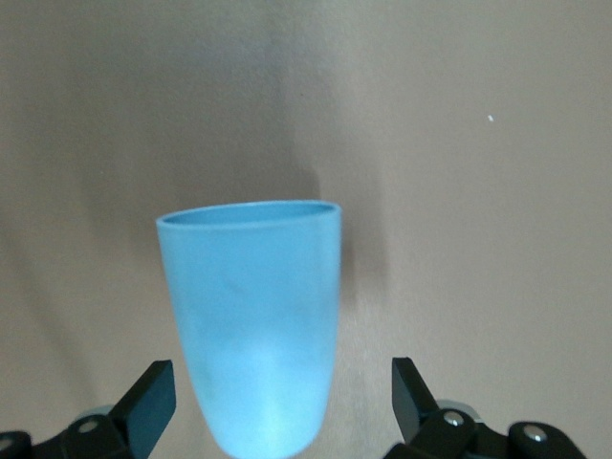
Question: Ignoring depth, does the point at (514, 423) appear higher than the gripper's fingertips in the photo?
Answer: no

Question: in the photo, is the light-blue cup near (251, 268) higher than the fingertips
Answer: yes

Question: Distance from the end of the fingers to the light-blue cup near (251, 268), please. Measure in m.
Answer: 0.061 metres

